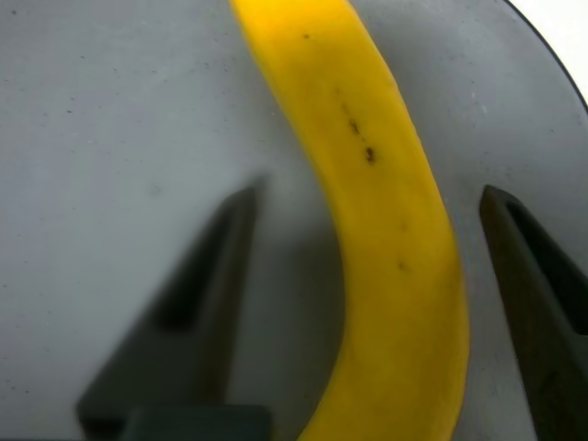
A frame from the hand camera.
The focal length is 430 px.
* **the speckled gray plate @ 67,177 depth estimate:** 16 cm
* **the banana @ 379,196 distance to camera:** 11 cm
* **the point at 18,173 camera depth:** 15 cm
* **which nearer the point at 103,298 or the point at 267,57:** The point at 267,57
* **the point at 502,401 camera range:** 15 cm
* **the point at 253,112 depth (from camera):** 17 cm
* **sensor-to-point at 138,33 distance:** 17 cm
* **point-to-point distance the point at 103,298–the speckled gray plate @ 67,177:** 4 cm
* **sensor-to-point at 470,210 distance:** 17 cm
